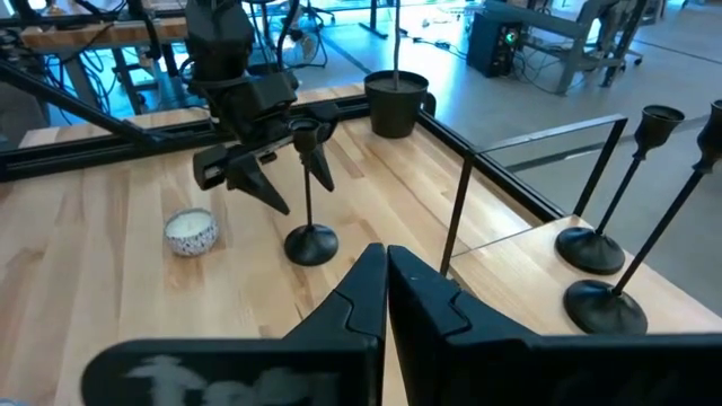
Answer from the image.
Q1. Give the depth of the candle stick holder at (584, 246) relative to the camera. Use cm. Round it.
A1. 40

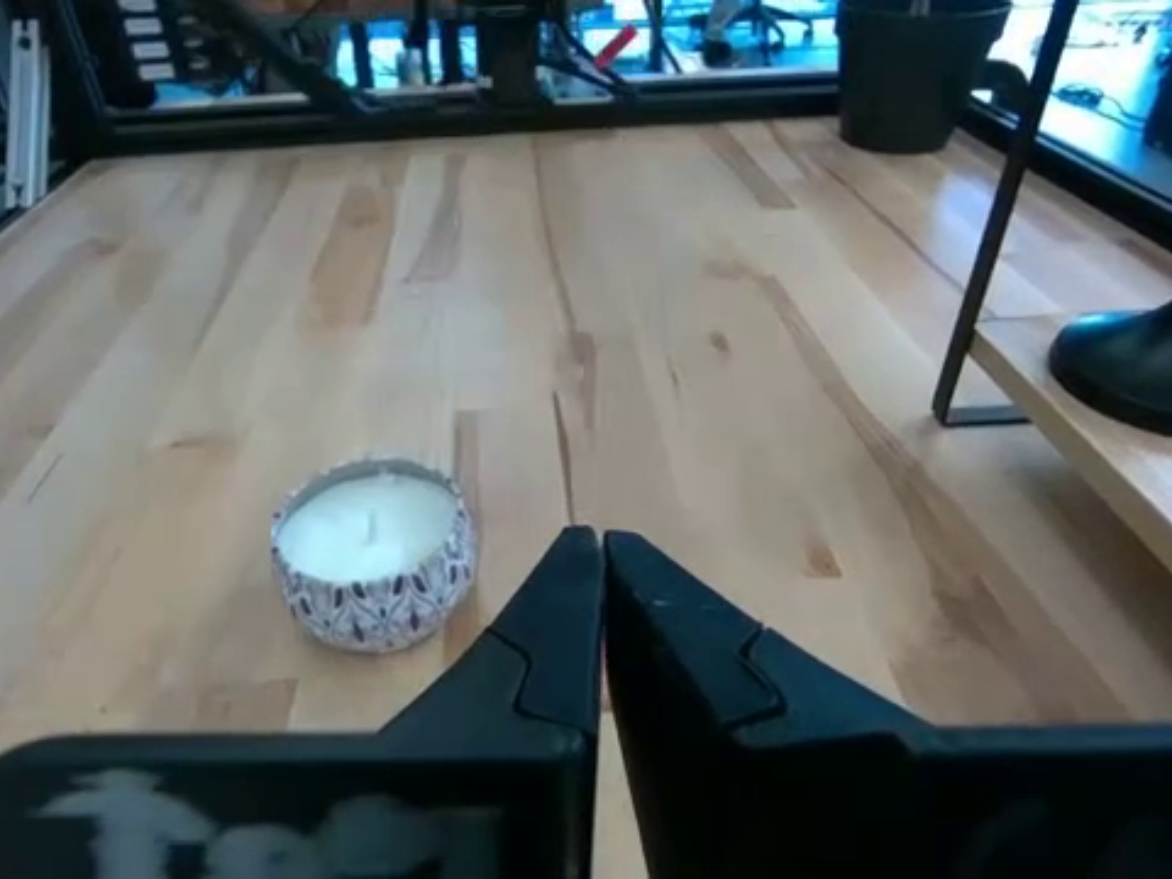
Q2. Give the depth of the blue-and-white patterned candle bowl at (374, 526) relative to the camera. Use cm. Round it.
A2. 25

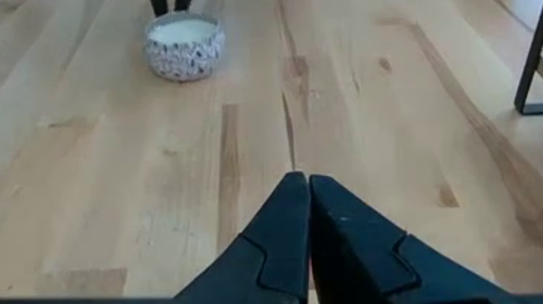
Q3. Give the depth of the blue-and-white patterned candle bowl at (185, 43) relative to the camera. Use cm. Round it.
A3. 36

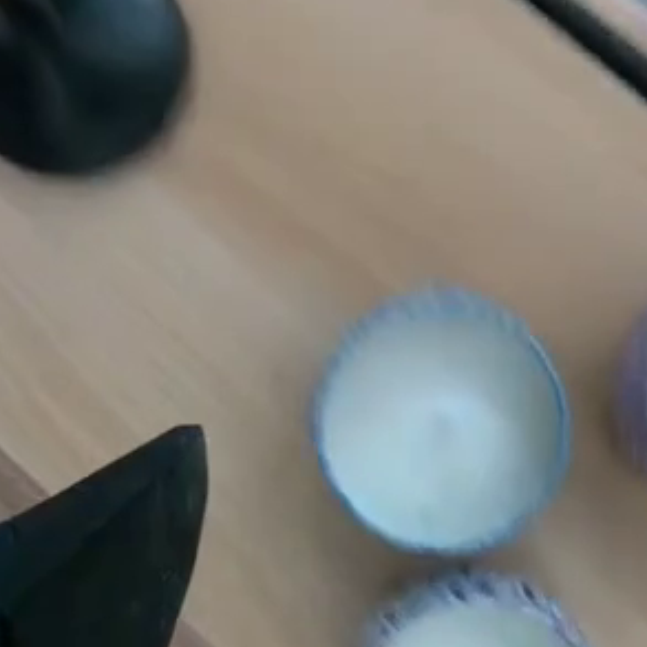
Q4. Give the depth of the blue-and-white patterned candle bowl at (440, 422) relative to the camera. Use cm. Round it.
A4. 18

